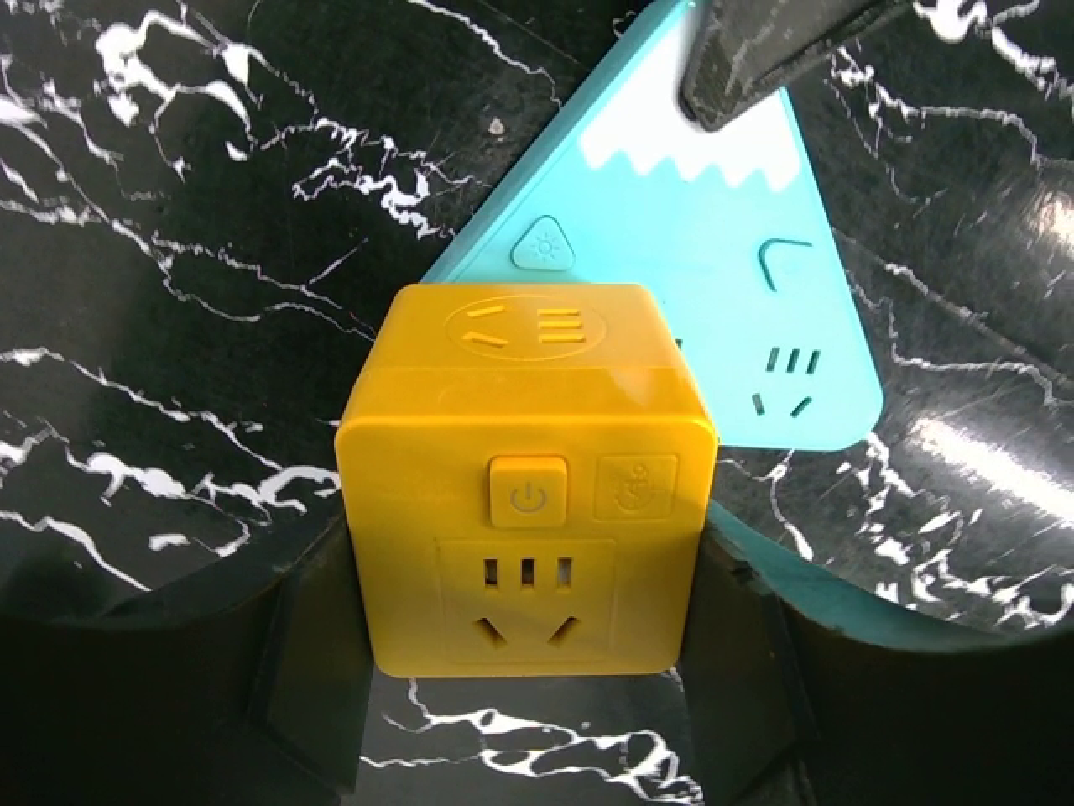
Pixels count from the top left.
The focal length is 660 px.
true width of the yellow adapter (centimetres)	5.7
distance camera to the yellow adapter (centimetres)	9.7
